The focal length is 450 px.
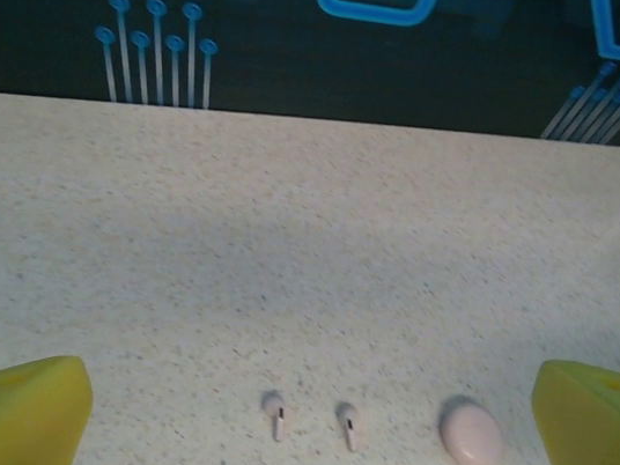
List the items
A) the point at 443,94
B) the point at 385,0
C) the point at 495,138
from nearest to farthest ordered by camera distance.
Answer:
the point at 385,0 < the point at 443,94 < the point at 495,138

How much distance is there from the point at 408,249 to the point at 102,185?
0.331 metres

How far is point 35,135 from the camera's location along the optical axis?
1.582ft

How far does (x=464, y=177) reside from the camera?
1.933 feet

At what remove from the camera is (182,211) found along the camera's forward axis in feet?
1.516

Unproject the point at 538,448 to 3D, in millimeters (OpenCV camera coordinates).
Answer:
(194, 183, 389)

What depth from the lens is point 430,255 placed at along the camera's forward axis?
0.496m

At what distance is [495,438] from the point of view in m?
0.366

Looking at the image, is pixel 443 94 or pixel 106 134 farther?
pixel 443 94

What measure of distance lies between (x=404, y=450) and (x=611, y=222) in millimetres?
439

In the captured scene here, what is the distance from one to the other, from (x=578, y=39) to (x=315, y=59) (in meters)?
0.333

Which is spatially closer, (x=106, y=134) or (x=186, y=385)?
(x=186, y=385)

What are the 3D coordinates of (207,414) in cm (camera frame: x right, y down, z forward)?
(-7.9, 14.0, 35.0)

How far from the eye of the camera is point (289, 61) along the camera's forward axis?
529 mm

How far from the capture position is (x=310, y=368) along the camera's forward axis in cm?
39.0

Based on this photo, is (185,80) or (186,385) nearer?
(186,385)

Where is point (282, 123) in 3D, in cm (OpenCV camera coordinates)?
(-3.5, -14.2, 57.9)

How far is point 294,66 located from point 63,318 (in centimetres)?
36.8

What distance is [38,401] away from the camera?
77 millimetres

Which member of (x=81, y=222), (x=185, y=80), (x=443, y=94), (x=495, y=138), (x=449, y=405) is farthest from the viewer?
(x=495, y=138)

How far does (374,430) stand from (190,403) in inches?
5.85

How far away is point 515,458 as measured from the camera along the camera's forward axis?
0.379 m

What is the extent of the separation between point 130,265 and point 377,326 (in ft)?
0.777
